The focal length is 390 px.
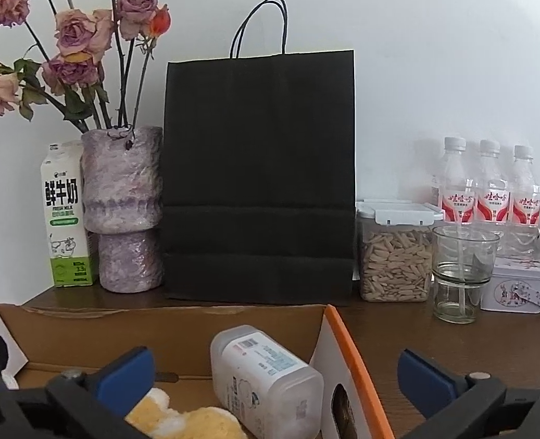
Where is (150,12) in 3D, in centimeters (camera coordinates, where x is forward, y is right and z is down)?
(41.0, -14.4, -25.6)

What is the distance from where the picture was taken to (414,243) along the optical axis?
1.554ft

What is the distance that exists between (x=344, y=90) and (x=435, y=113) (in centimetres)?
19.0

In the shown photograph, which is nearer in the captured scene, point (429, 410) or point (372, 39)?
point (429, 410)

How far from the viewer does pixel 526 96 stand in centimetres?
51.2

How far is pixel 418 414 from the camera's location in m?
0.262

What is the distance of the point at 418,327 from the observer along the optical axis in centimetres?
42.0

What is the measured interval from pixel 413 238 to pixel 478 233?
0.090m

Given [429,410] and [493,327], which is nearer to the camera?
[429,410]

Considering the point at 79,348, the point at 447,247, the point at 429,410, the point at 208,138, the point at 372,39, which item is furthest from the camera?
the point at 372,39

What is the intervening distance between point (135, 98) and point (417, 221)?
0.424 m

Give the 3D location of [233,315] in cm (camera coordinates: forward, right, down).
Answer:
(31.3, -3.0, 7.9)

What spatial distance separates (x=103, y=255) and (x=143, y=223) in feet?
0.295

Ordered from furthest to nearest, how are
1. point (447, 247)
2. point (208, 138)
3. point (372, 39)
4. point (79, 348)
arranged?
1. point (372, 39)
2. point (208, 138)
3. point (447, 247)
4. point (79, 348)

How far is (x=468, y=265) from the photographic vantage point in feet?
1.410

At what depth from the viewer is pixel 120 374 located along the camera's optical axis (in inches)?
3.93

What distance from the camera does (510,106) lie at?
1.704 ft

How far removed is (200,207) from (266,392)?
326 millimetres

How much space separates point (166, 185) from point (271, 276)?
0.184m

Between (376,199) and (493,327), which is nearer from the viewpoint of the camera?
(493,327)

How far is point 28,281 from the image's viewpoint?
27.60 inches

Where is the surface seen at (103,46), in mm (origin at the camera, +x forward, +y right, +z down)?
(415, -205, -219)

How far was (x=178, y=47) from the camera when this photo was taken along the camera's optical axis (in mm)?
571
